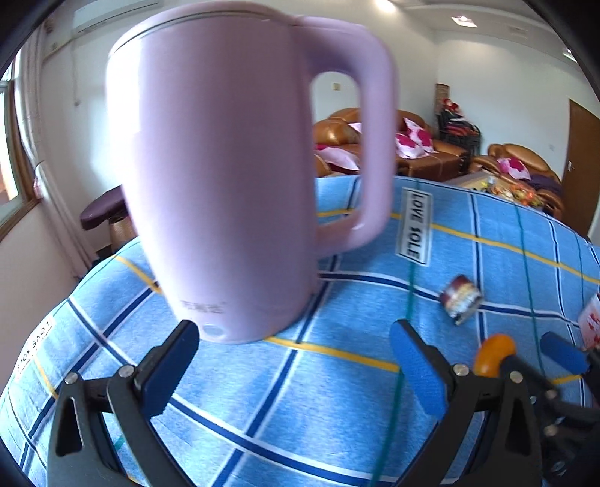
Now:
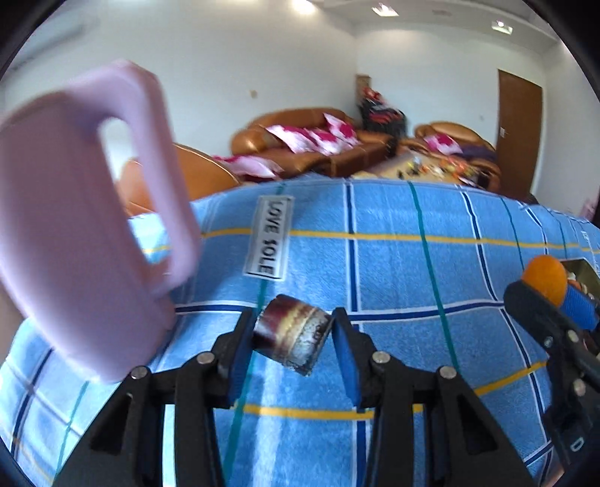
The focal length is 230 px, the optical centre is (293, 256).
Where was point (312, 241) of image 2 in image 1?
[449, 237]
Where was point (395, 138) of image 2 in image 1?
[469, 154]
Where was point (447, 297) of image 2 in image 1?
[536, 304]
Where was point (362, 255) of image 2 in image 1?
[484, 256]
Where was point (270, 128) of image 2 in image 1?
[352, 124]
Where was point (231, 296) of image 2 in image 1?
[386, 271]
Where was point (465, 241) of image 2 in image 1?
[549, 263]
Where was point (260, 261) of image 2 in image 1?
[408, 245]
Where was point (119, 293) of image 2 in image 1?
[299, 245]
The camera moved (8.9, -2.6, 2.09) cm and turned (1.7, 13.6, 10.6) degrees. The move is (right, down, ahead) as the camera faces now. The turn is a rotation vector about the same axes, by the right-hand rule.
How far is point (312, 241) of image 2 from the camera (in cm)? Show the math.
Same point in image 1: (449, 237)
Lens distortion: too large to triangulate
Estimated depth: about 21.3 cm
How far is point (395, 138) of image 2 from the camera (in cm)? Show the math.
Same point in image 1: (469, 154)
Lens distortion: too large to triangulate
Estimated depth: about 291.7 cm
